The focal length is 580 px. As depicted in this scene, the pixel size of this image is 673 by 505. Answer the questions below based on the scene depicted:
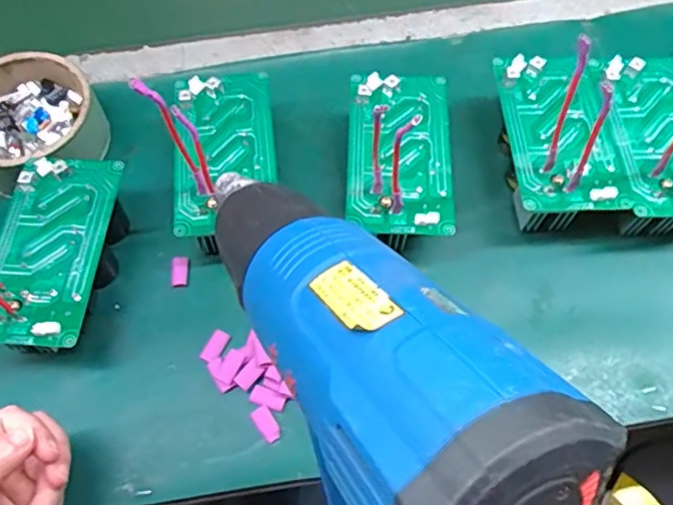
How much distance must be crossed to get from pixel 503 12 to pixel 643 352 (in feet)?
1.21

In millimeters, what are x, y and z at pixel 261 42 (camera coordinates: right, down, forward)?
(-77, -215, 587)

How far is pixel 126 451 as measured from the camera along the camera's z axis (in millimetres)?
400

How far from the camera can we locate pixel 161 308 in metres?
0.45

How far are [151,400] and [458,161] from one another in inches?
12.71

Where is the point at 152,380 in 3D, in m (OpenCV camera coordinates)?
(-0.137, 0.095, 0.421)

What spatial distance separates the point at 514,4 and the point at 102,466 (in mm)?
581

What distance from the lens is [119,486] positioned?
0.39m

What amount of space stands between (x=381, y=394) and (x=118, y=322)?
327mm

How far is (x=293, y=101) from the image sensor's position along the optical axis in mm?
544

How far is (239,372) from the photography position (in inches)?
16.48

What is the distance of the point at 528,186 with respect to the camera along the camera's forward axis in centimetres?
44.8

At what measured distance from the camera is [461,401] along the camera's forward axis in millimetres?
159

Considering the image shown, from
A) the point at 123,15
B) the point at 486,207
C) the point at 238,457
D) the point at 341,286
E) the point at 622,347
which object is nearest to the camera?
the point at 341,286

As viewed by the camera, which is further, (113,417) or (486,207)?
(486,207)

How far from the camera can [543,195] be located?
1.460ft

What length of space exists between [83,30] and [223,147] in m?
0.64

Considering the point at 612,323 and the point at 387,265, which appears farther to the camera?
the point at 612,323

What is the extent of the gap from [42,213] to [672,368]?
48.3 centimetres

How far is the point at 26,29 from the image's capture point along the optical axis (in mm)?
876

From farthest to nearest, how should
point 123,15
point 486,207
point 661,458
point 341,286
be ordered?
point 661,458 → point 123,15 → point 486,207 → point 341,286

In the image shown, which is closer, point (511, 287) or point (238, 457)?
point (238, 457)

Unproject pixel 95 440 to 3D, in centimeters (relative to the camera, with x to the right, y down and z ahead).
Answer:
(-17.3, 13.5, 40.3)
